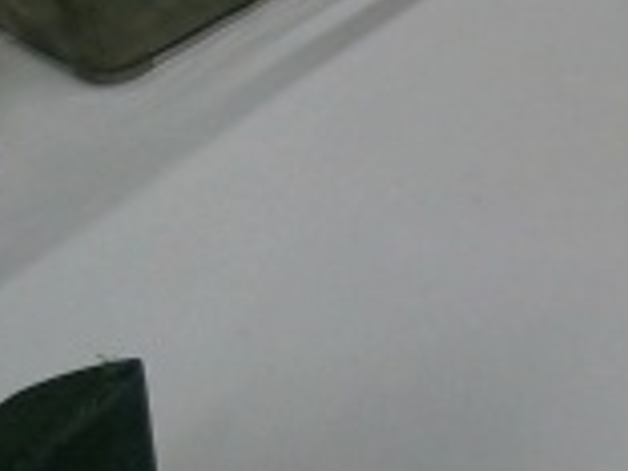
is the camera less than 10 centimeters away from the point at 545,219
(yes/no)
No
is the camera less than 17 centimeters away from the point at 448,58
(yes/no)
No
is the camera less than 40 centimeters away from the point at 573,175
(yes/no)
Yes
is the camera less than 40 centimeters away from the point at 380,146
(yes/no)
Yes
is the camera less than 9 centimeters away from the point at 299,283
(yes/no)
No
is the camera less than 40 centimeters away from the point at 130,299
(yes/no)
Yes
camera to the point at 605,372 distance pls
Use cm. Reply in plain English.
Around 16 centimeters.
